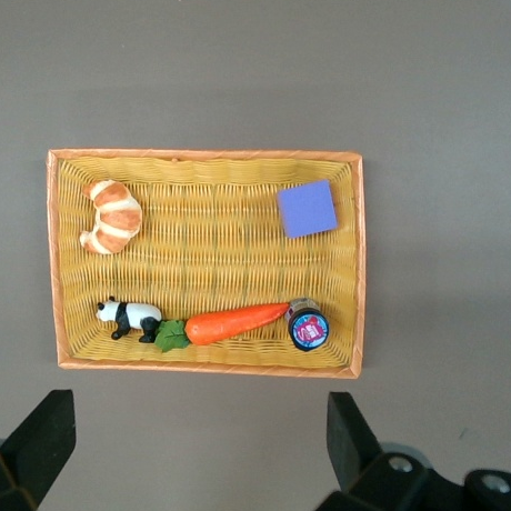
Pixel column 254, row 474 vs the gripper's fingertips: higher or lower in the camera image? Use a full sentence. In the camera image, pixel column 254, row 474 appears lower than the gripper's fingertips.
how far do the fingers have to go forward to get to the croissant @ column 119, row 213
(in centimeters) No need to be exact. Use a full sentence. For the fingertips to be even with the croissant @ column 119, row 213, the arm must advance 40 cm.
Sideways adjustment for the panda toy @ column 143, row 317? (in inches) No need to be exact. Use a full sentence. Measured sideways from the fingers, the position of the panda toy @ column 143, row 317 is 4 in left.
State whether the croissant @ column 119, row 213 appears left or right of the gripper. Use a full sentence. The croissant @ column 119, row 213 lies to the gripper's left.
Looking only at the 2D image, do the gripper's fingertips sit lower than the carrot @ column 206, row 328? Yes.
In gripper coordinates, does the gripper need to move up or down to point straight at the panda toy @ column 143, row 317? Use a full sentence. To aim directly at the panda toy @ column 143, row 317, the end effector must shift, in its own frame, down.
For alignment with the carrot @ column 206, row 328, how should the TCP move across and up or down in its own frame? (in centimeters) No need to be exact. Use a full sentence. The sideways and vertical offset from the gripper's axis to the carrot @ column 206, row 328 is 2 cm left and 7 cm down.
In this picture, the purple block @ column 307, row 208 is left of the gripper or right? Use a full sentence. To reach the purple block @ column 307, row 208, the hand has to go right.
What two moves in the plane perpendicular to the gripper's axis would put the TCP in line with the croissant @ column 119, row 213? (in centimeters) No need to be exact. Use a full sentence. The sideways and vertical offset from the gripper's axis to the croissant @ column 119, row 213 is 13 cm left and 8 cm up.
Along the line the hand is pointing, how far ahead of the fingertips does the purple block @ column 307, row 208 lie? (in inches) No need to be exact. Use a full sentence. In the pointing direction, the distance still to close between the jaws and the purple block @ column 307, row 208 is 15 in.
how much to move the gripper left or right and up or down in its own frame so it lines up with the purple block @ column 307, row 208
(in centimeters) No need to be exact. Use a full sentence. The alignment correction needed for the purple block @ column 307, row 208 in the gripper frame is 11 cm right and 9 cm up.
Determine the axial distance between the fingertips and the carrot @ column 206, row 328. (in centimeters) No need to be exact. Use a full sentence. The gripper's remaining advance to be level with the carrot @ column 206, row 328 is 41 cm.
